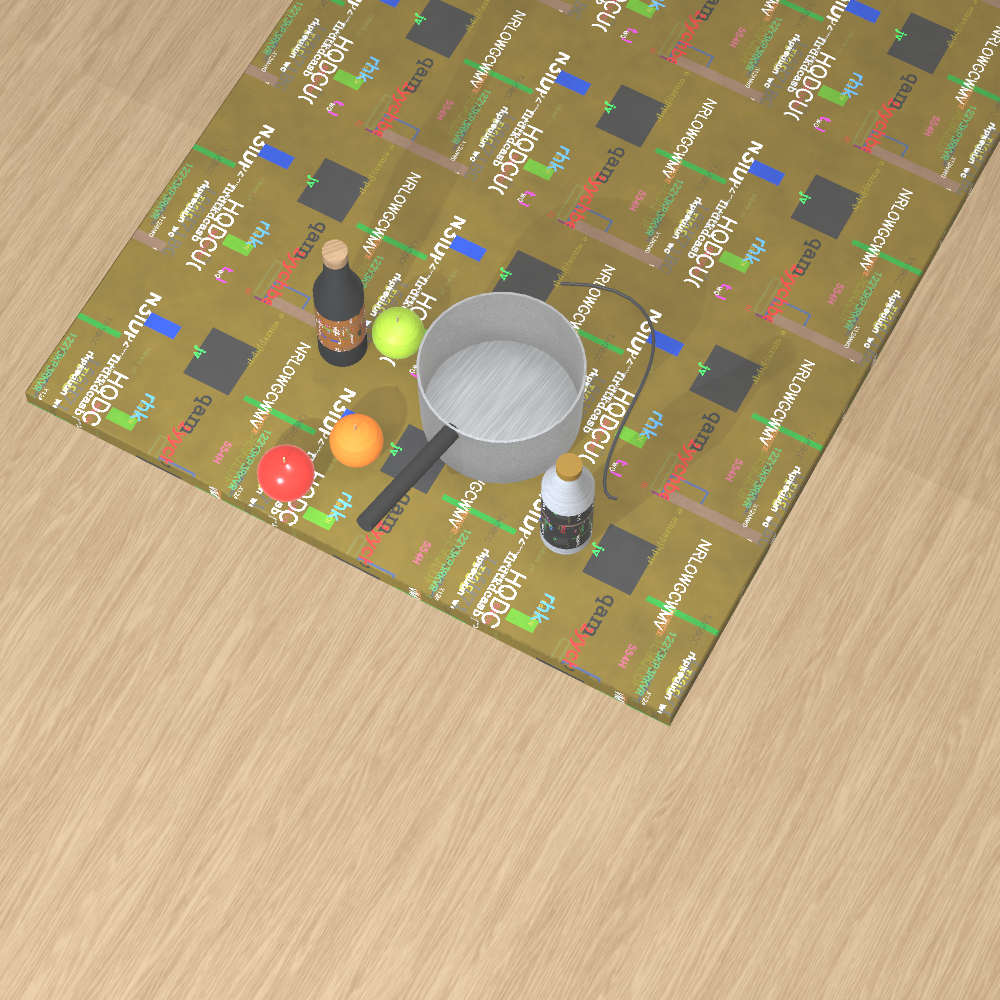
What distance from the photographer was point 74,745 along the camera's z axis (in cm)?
477.2

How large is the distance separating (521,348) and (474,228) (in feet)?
0.588

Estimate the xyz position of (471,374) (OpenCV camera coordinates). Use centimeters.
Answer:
(-3.4, -15.2, 403.3)

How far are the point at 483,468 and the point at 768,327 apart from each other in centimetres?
40.7

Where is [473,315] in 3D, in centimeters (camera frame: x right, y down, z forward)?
(-3.2, -22.0, 398.7)

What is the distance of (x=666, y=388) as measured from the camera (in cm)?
403.0

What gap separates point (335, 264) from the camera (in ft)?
12.613

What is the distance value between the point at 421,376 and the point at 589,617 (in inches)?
13.82

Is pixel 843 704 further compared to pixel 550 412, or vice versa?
pixel 843 704

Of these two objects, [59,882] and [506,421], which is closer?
[506,421]

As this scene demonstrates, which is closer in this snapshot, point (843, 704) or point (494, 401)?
point (494, 401)

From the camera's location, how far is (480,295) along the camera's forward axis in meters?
3.953

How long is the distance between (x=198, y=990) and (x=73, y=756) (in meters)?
0.395

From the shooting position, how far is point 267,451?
3.941 m

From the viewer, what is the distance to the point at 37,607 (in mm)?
4863

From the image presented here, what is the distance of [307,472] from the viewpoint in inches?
154.50

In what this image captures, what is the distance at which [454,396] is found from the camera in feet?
13.190
